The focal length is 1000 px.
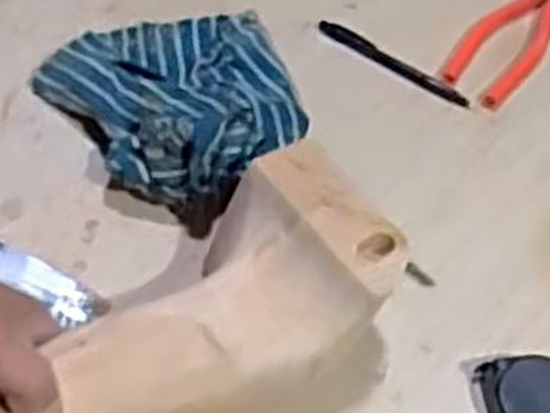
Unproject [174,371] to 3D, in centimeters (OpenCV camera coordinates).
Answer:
(-5.3, 8.7, 52.5)

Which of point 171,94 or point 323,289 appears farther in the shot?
point 171,94

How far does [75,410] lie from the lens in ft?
1.614

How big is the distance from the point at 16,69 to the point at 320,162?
0.283m

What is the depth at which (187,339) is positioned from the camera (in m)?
0.535

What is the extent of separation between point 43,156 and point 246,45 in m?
0.172

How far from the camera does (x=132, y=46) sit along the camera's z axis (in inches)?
29.75

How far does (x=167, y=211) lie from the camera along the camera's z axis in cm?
69.4

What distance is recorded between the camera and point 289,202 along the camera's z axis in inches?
22.91

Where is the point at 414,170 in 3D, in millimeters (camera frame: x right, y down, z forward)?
(102, -27, 729)

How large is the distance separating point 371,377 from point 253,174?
15.5 cm

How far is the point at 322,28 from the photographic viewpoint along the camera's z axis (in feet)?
2.606

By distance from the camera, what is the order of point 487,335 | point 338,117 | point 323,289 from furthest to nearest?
point 338,117, point 487,335, point 323,289

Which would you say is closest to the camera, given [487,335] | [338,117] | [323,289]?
[323,289]

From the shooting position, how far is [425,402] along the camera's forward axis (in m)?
0.640

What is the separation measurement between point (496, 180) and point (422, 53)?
0.403 feet

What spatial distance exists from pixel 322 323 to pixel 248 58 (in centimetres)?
25.4

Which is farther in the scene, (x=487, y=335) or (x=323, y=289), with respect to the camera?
(x=487, y=335)

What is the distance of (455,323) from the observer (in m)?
0.668

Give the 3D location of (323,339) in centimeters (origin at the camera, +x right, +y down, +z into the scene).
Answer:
(2.7, 7.4, 56.1)

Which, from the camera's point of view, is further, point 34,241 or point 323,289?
point 34,241

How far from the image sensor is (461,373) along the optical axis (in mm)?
652

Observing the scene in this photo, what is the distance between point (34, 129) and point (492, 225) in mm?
336
